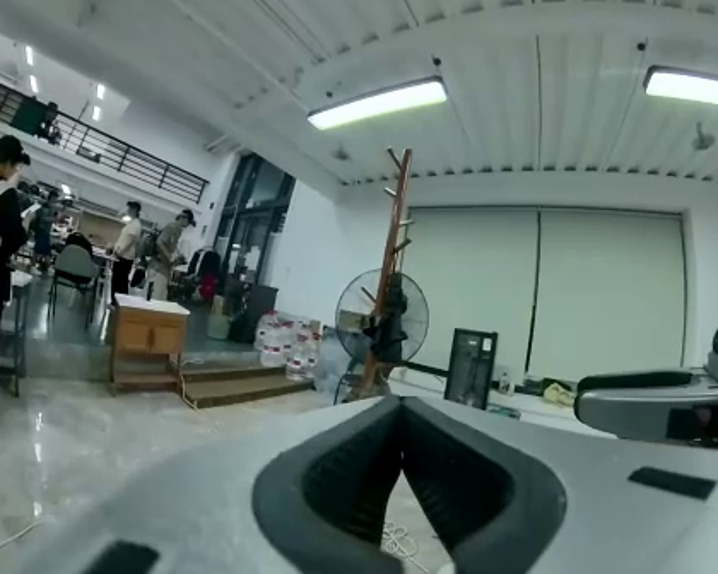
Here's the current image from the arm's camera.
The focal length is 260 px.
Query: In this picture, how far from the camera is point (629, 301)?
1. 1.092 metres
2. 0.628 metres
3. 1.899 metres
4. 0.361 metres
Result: 3
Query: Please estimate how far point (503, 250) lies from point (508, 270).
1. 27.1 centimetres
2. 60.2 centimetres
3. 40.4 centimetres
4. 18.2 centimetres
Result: 1
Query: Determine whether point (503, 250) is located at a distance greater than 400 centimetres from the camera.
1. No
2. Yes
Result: 1
